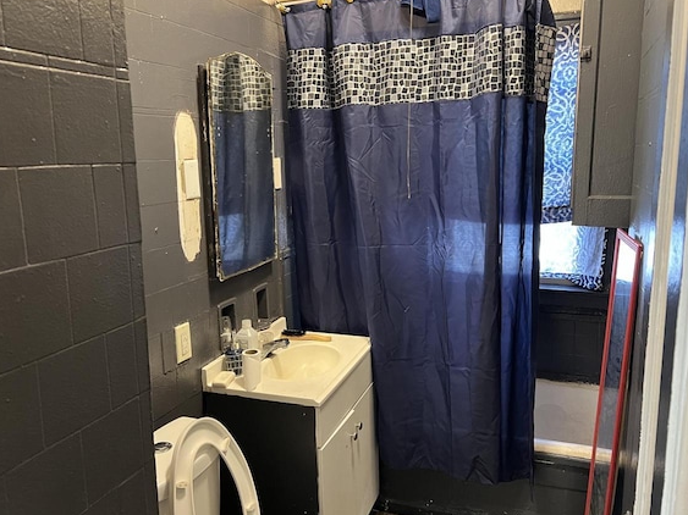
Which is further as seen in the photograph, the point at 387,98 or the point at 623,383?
the point at 387,98

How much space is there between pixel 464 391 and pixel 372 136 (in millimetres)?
1111

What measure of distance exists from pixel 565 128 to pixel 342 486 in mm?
2042

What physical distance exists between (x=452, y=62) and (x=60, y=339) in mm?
1852

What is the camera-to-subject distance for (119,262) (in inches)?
43.8

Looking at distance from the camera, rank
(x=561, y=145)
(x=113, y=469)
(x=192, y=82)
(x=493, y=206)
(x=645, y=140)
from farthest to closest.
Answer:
1. (x=561, y=145)
2. (x=493, y=206)
3. (x=192, y=82)
4. (x=645, y=140)
5. (x=113, y=469)

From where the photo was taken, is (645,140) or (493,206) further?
(493,206)

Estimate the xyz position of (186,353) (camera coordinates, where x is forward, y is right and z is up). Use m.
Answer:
(2.03, -0.53, -0.32)

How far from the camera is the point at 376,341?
2595 millimetres

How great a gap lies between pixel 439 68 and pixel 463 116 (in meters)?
0.21

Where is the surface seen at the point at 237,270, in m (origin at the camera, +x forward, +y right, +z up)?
(2.26, -0.39, -0.05)

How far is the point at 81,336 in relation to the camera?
3.38 ft

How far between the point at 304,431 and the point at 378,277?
782 mm

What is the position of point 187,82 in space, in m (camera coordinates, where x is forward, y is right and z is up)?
(1.97, -0.50, 0.56)

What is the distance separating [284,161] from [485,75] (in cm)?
88

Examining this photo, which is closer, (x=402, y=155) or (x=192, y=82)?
(x=192, y=82)

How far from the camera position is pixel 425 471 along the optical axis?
8.93 feet

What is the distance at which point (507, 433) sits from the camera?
2.53 metres

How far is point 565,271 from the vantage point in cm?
334

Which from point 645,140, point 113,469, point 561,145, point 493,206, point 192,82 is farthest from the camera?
point 561,145

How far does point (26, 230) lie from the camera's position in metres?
0.92

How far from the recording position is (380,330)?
102 inches

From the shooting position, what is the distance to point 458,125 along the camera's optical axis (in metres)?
2.37
